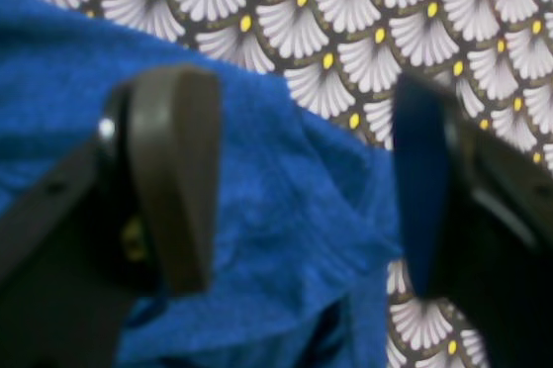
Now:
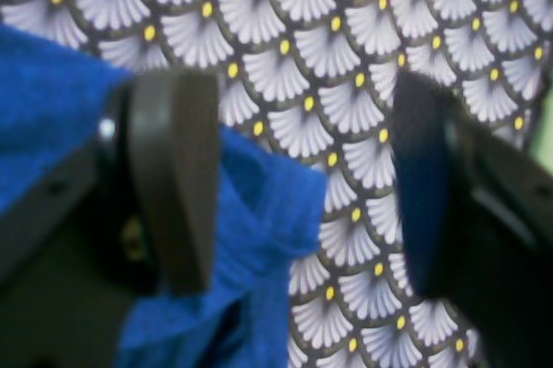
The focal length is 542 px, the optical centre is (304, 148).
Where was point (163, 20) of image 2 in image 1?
[259, 10]
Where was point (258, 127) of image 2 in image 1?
[354, 119]
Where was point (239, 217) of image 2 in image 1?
[341, 212]
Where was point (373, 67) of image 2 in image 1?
[472, 55]
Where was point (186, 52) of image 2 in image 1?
[282, 43]
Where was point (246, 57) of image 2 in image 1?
[342, 47]
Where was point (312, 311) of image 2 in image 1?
[410, 311]
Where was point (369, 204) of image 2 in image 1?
hidden
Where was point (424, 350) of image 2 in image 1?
hidden
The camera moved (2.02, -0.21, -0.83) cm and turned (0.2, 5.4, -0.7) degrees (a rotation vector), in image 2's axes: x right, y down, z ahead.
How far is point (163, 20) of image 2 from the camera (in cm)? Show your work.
Match in image 1: (259, 10)
Lens distortion: small
With the camera's turn undone = (259, 10) rotated by (-0.2, -5.4, 0.7) degrees = (209, 9)
Parallax in x = 209 - 163 = 46 px
Pixels from centre = 209 - 304 = -95 px
Depth = (focal length · move right - pixels from centre · move ahead) / parallax = (542 · 2.02 - (-95) · (-0.83)) / 46 = (1094.84 - 78.85) / 46 = 1015.99 / 46 = 22.1 cm
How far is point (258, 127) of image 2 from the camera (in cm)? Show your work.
Match in image 1: (354, 119)
Lens distortion: small
With the camera's turn undone = (354, 119) rotated by (-0.2, -5.4, 0.7) degrees = (303, 121)
Parallax in x = 303 - 258 = 45 px
Pixels from centre = 303 - 304 = -1 px
Depth = (focal length · move right - pixels from centre · move ahead) / parallax = (542 · 2.02 - (-1) · (-0.83)) / 45 = (1094.84 - 0.83) / 45 = 1094.01 / 45 = 24.3 cm
